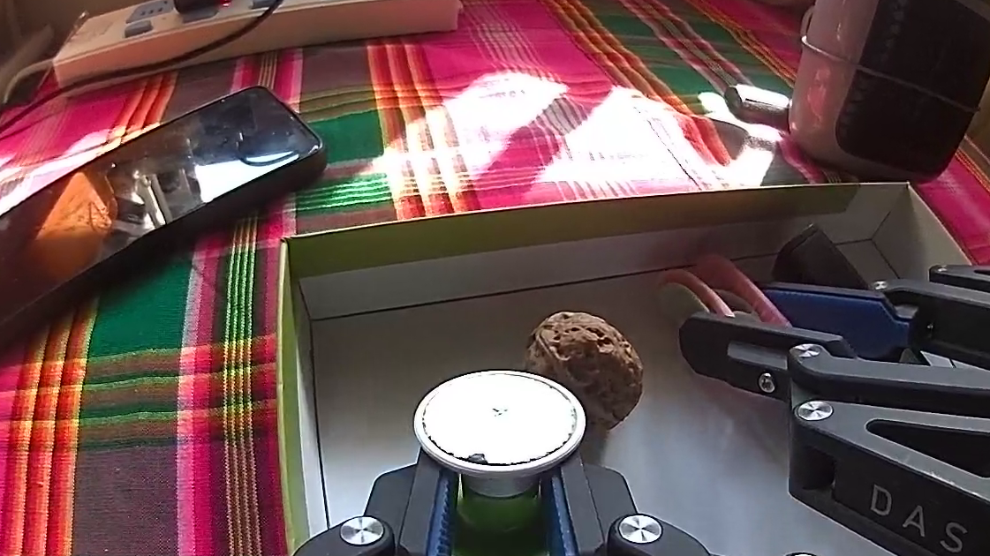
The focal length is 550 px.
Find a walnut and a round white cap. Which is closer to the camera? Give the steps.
Walnut: pixel (586, 360), depth: about 12.5 cm
Round white cap: pixel (500, 421), depth: about 10.3 cm
Comparison: 10.3 < 12.5
Closer: round white cap
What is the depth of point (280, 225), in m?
0.183
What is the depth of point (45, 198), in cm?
16.9
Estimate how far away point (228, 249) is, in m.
0.174
